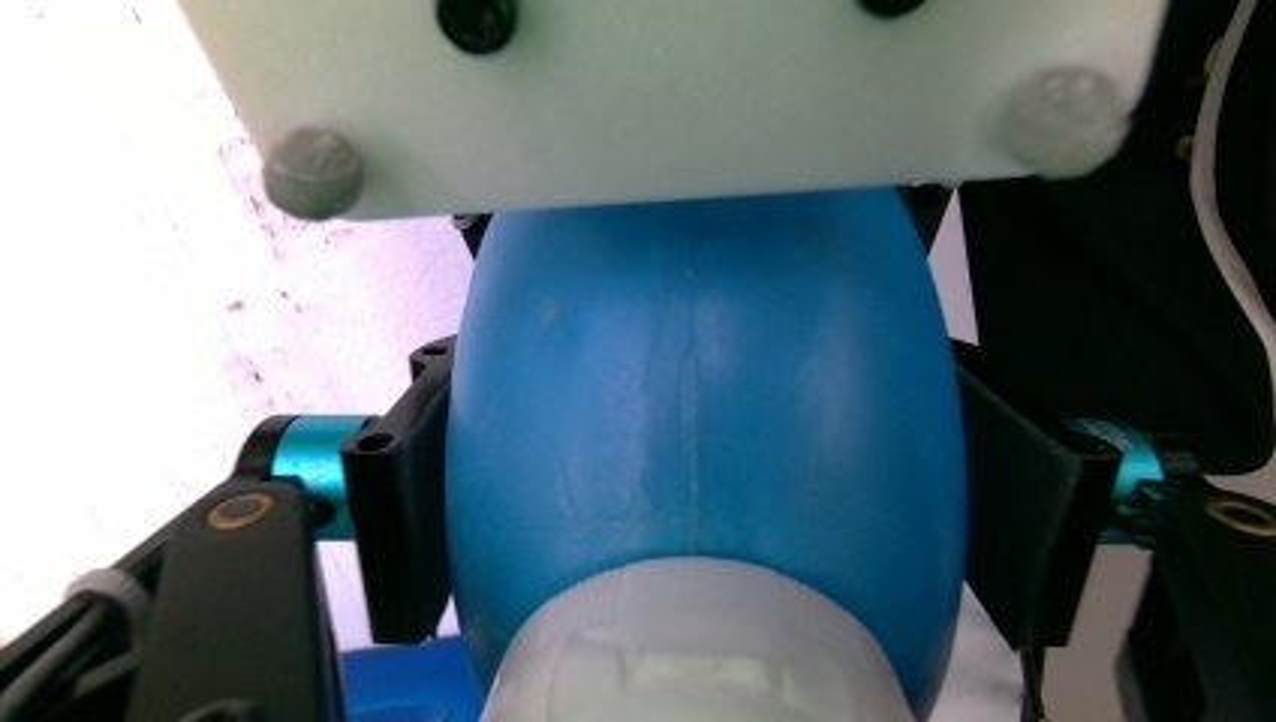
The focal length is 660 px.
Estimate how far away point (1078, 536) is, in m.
0.07
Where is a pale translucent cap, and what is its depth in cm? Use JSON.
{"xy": [675, 639], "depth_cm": 5.5}
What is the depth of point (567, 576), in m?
0.07
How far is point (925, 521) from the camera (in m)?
0.07
